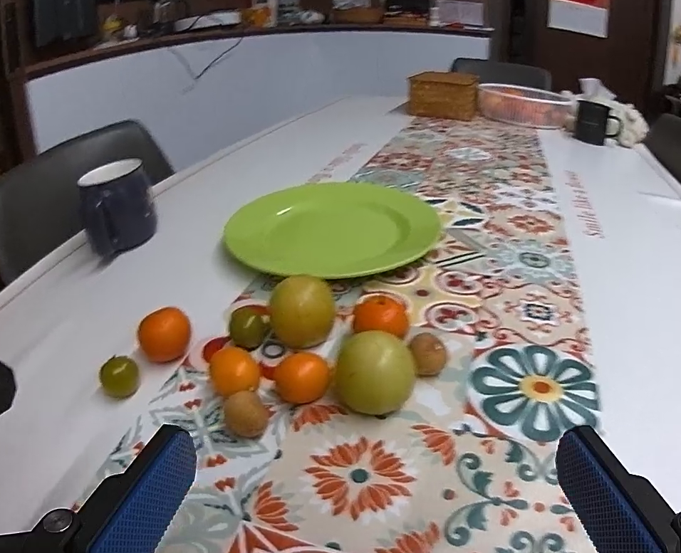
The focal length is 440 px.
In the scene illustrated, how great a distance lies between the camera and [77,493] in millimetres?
204

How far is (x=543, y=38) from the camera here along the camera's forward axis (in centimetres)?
201.3

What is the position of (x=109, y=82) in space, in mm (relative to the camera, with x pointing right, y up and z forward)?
(-647, 538, 1012)

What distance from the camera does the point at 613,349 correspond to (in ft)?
0.96

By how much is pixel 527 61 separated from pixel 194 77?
1817mm

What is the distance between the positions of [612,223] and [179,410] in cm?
54.0

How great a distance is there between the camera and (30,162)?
0.51 metres

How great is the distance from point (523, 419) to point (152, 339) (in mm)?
253

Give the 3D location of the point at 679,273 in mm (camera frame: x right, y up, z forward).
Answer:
(381, 8, 388)

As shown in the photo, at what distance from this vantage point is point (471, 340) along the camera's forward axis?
1.030ft

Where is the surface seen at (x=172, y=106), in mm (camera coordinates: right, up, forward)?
(-550, 550, 1273)

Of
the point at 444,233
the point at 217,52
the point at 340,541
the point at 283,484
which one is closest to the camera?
the point at 340,541

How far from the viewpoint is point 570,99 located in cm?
99.6

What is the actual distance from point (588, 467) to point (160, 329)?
27.6 centimetres

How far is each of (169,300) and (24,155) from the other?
90.7 centimetres

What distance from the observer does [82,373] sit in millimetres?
293

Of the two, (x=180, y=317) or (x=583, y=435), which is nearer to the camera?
(x=583, y=435)

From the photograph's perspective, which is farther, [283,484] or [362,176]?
[362,176]

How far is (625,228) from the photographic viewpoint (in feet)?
1.59

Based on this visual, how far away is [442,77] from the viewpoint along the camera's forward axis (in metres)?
1.02

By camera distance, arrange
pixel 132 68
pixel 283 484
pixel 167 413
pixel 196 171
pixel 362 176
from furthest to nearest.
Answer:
pixel 132 68 > pixel 196 171 > pixel 362 176 > pixel 167 413 > pixel 283 484

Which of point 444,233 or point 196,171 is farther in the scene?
point 196,171

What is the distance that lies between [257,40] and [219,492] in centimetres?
179.4
